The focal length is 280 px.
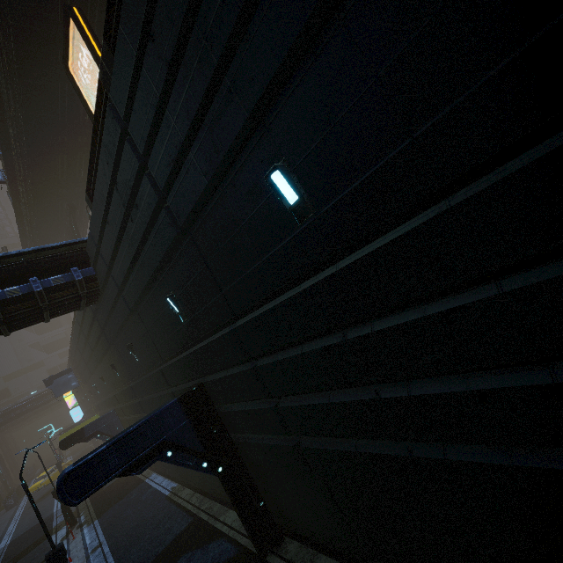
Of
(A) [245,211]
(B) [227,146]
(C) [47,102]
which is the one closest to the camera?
(B) [227,146]

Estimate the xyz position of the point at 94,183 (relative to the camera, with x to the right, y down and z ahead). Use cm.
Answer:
(-680, -357, 1024)

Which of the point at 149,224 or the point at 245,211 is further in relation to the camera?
the point at 149,224

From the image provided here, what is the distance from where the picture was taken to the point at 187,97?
4.68m

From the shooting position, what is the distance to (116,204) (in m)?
8.20

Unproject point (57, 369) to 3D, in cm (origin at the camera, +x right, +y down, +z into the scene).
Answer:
(-6333, 2476, 7962)

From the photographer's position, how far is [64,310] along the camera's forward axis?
12.2m

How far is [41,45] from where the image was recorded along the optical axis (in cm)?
1436

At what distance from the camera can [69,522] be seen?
681 inches

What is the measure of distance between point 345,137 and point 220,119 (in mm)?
2118

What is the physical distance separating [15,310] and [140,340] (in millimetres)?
4411

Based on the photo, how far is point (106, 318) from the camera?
44.9ft

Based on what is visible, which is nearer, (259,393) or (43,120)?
(259,393)

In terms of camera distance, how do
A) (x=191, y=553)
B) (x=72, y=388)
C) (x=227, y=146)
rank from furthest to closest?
(x=72, y=388)
(x=191, y=553)
(x=227, y=146)

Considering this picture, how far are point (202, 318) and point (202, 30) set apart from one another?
18.8 ft

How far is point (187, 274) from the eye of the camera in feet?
23.5

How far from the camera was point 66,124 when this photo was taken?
61.8ft

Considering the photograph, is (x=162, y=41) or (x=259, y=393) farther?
(x=259, y=393)

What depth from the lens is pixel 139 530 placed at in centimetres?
1262

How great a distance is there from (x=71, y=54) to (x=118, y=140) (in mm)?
8109

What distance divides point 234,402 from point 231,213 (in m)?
5.25

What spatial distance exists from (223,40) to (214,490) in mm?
14470

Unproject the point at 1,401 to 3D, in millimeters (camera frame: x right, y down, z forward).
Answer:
(-70481, 30206, 70812)
